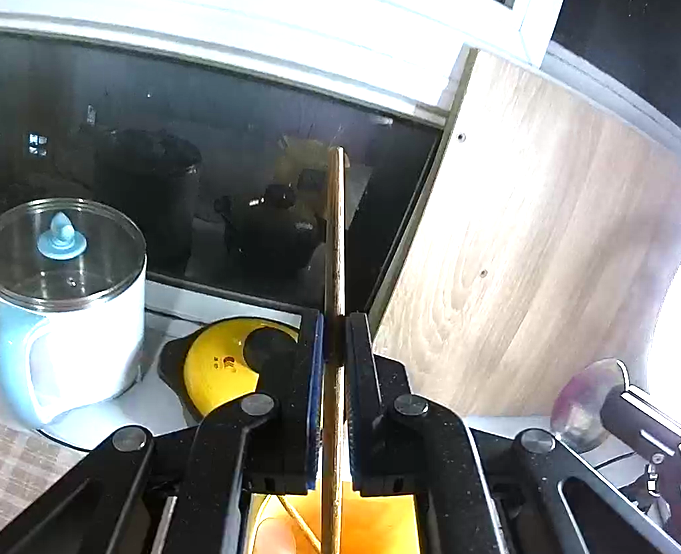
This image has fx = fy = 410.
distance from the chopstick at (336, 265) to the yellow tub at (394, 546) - 25.6 centimetres
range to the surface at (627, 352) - 52.1 centimetres
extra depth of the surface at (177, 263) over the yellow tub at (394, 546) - 23.1 centimetres
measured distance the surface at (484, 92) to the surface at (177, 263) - 40.6 centimetres
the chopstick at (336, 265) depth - 12.9 centimetres
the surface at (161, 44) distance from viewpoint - 30.5 centimetres
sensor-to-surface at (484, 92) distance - 32.2 centimetres
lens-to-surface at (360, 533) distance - 27.0 centimetres
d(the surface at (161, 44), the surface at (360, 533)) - 44.3 centimetres
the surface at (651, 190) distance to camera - 39.3 centimetres
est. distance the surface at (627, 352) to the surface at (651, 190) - 26.5 centimetres
